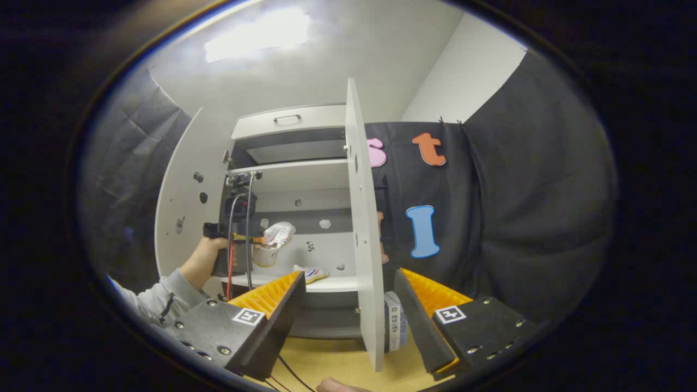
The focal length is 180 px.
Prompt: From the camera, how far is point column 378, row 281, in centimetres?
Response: 21.6

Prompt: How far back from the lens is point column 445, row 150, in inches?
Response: 40.7

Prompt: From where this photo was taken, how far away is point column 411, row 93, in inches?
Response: 75.3

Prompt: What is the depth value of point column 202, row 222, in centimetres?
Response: 38.5

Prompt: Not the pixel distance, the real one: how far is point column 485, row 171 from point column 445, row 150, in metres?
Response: 0.329

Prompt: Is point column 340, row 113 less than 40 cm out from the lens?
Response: no

